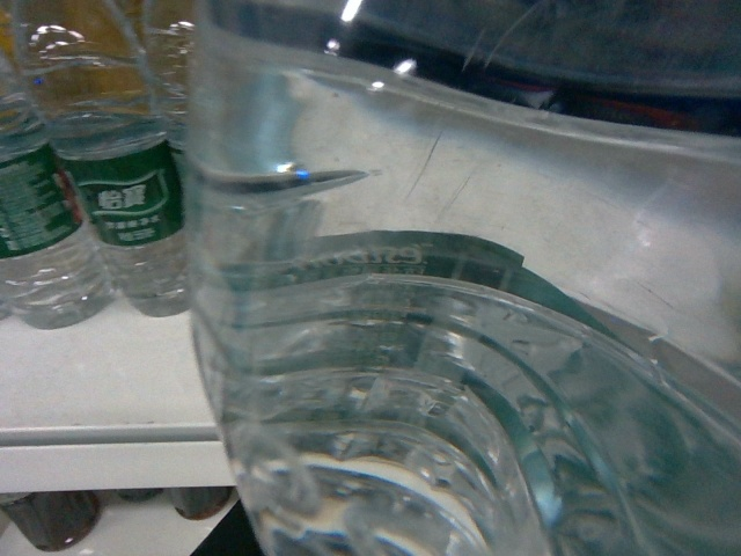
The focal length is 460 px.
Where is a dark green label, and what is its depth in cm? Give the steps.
Location: (37, 214)
Edges: (9, 161), (43, 248)
Size in pixels = √((43 − 9)² + (248 − 161)²) = 93 px
True size ≈ 5.2 cm
Distance from the camera = focal length × true size ÷ size in pixels = 460 × 5.2 ÷ 93 = 25.7 cm
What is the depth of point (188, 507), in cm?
47.8
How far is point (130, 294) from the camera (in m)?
0.316
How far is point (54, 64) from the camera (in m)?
0.213
